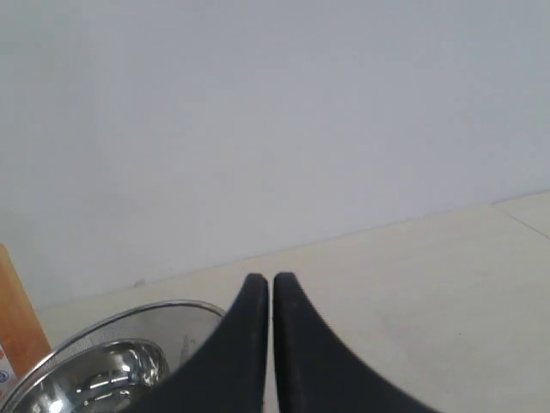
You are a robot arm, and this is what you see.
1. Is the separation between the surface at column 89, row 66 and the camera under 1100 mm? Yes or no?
yes
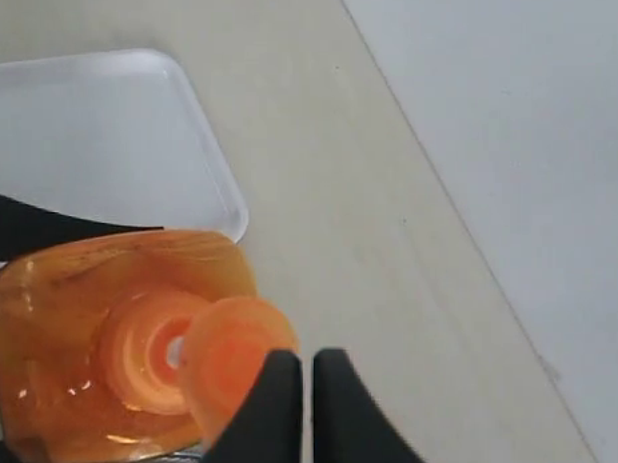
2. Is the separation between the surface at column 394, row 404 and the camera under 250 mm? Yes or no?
no
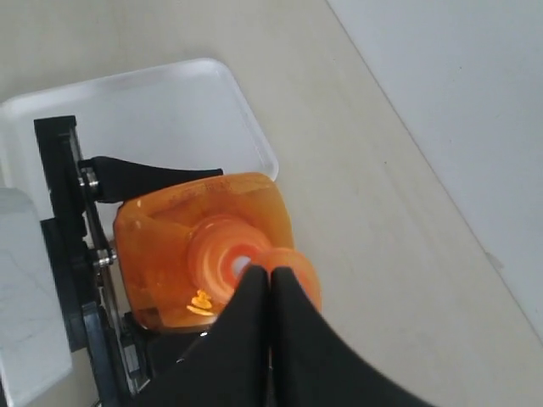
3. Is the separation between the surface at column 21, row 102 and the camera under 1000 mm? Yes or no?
yes
